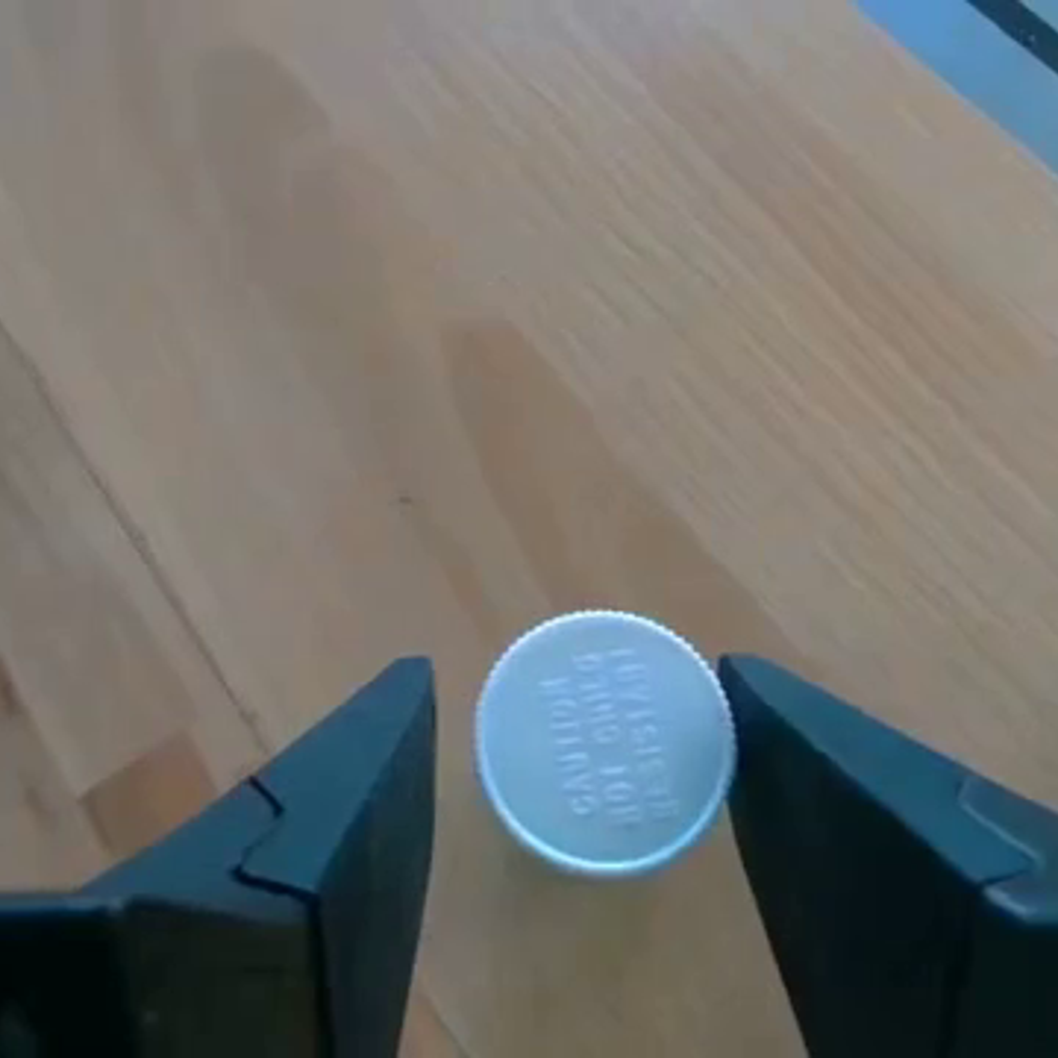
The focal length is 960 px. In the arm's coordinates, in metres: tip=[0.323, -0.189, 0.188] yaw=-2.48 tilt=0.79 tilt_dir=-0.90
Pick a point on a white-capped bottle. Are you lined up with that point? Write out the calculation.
White-capped bottle: pixel (601, 739)
Spot straight below the gripper: (590, 695)
Offset right in the image: about 0.000 m
Offset up in the image: about -0.008 m
Image right, in the arm's axes = (cos(yaw), sin(yaw)) = (cos(-2.48), sin(-2.48)) = (-0.789, -0.614)
Image up, in the arm's axes = (-sin(yaw), cos(yaw)) = (0.614, -0.789)
Move = offset right * image right + offset up * image up = 0.000 * (-0.789, -0.614) + (-0.008) * (0.614, -0.789) = (-0.005, 0.006) m
Goal = tip + move = (0.323, -0.189) + (-0.005, 0.006) = (0.318, -0.183) m
Length of the move = sqrt((-0.005)^2 + 0.006^2) = 0.008 m
Lined up (within 0.02 m)? 0.008 < 0.02, so yes
